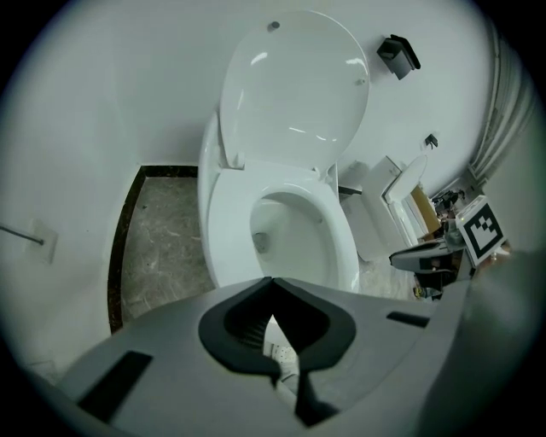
Find the distance between the seat seen at (337, 230) and the camera.
a: 33.6 centimeters
b: 69.5 centimeters
Answer:
a: 33.6 centimeters
Find the distance between pixel (164, 139) and the camera.
a: 47.1 centimeters
b: 24.5 centimeters
Answer:
a: 47.1 centimeters
Find the distance between pixel (189, 136) and the camera.
a: 51.1 centimeters
b: 36.5 centimeters
c: 18.6 centimeters
d: 26.0 centimeters
Answer:
a: 51.1 centimeters
Find the distance between pixel (164, 140) and the camera.
a: 26.5 centimeters
b: 47.4 centimeters
Answer:
b: 47.4 centimeters
Find the distance between pixel (368, 238) and the camera.
a: 86.9 centimeters
b: 130.9 centimeters
c: 57.7 centimeters
Answer:
a: 86.9 centimeters
